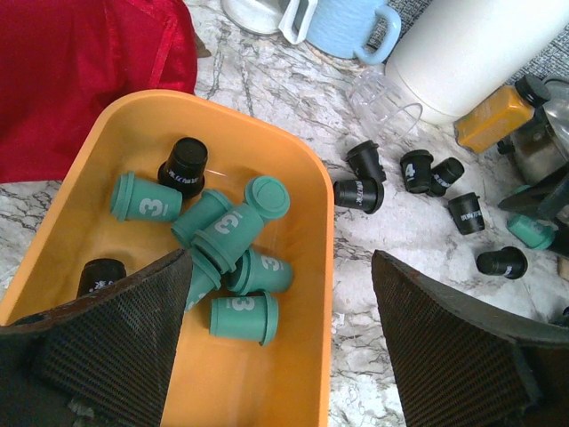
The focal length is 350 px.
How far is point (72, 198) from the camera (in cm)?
18.7
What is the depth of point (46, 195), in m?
0.238
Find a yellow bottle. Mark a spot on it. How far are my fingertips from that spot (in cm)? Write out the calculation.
Where the fingertips would meet: at (269, 256), depth ≈ 15.0 cm
Yellow bottle: at (508, 108), depth ≈ 42.1 cm
Ahead = object depth − fingertip depth = 42.1 − 15.0 = 27.1 cm
Right of the fingertips ≈ 28.1 cm
Down from the fingertips ≈ -14.7 cm
Total distance = √(ahead² + right² + down²) = √(27.1² + 28.1² + (-14.7)²) = 41.7 cm
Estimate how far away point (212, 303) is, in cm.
22.7
